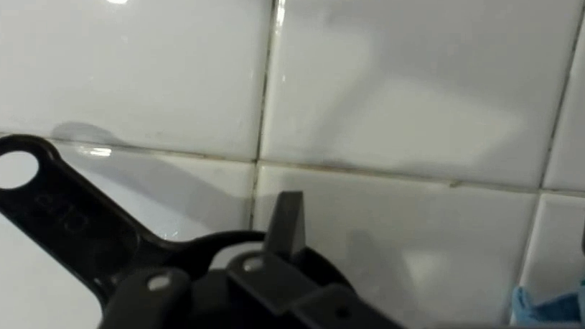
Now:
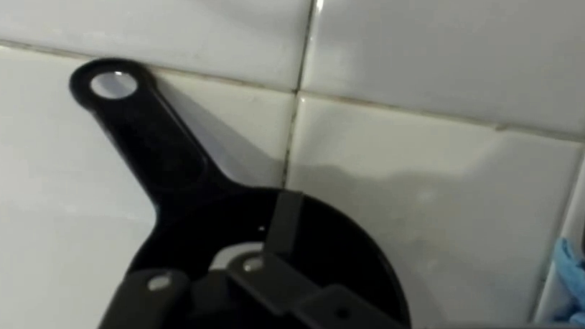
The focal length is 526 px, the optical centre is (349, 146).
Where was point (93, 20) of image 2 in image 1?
[61, 107]
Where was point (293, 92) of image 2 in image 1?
[253, 162]
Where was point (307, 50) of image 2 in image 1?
[264, 121]
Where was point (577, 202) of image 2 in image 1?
[534, 249]
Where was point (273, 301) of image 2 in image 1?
on the gripper
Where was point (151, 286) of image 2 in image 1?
on the gripper
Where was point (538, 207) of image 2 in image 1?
[496, 256]
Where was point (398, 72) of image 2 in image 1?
[351, 139]
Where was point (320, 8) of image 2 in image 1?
[273, 85]
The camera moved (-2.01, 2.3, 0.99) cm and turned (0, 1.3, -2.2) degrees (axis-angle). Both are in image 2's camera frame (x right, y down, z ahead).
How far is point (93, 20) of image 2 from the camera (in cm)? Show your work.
Same point in image 1: (61, 107)
Lens distortion: small
With the camera's turn undone = (61, 107) rotated by (0, -1.3, 2.2) degrees = (47, 95)
Parallax in y = 95 - 20 = 75 px
Pixels from centre = 95 - 146 = -51 px
Depth = (focal length · move down - pixels from centre · move ahead) / parallax = (526 · 2.3 - (-51) · 0.99) / 75 = (1209.8 - (-50.49)) / 75 = 1260.29 / 75 = 16.8 cm
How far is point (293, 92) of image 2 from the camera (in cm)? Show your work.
Same point in image 1: (253, 162)
Lens distortion: small
With the camera's turn undone = (253, 162) rotated by (0, -1.3, 2.2) degrees = (240, 158)
Parallax in y = 158 - 92 = 66 px
Pixels from centre = 158 - 146 = 12 px
Depth = (focal length · move down - pixels from centre · move ahead) / parallax = (526 · 2.3 - 12 · 0.99) / 66 = (1209.8 - 11.88) / 66 = 1197.92 / 66 = 18.2 cm
